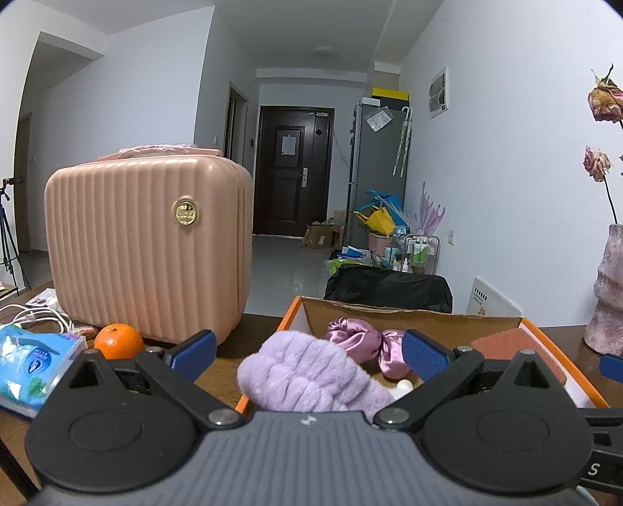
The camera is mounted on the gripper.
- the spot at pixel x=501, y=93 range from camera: 1.00 meters.
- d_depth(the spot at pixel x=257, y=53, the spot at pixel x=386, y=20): 1.14 meters.
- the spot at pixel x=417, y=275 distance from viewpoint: 1.10 meters.
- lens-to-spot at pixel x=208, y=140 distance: 2.67 meters.
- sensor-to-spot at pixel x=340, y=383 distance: 0.16 meters.
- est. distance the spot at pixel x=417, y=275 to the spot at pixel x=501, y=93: 1.00 meters.
